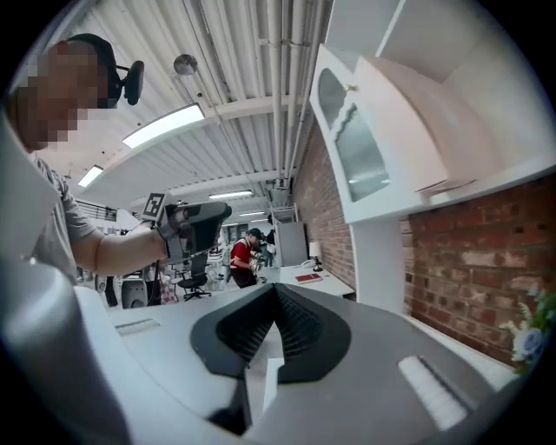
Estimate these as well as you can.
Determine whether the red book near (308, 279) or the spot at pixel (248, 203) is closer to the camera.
The red book near (308, 279) is closer.
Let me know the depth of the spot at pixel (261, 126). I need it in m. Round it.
1.79 metres or so.
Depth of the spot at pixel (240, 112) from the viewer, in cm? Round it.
127 centimetres from the camera.
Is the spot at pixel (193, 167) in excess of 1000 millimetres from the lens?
Yes.
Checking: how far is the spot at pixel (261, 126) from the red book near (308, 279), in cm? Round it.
It comes to 223 centimetres.
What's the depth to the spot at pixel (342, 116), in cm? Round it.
About 32 centimetres.
